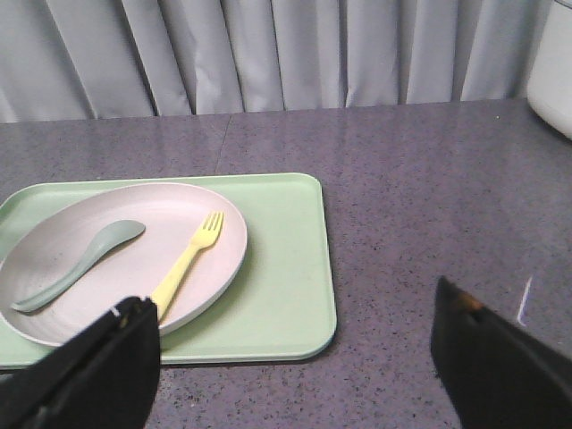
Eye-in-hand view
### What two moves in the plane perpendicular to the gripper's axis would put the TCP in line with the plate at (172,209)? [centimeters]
left: 13.0 cm, down: 10.8 cm

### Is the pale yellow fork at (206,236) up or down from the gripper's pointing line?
down

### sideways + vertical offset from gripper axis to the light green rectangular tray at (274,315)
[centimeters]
left: 1.2 cm, down: 14.9 cm

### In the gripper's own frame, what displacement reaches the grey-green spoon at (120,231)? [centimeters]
left: 17.3 cm, down: 11.5 cm, forward: 31.6 cm

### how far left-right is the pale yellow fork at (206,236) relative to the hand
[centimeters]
left: 8.5 cm

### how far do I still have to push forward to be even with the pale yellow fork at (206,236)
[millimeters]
~315 mm

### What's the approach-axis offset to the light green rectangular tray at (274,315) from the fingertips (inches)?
~8.7 in

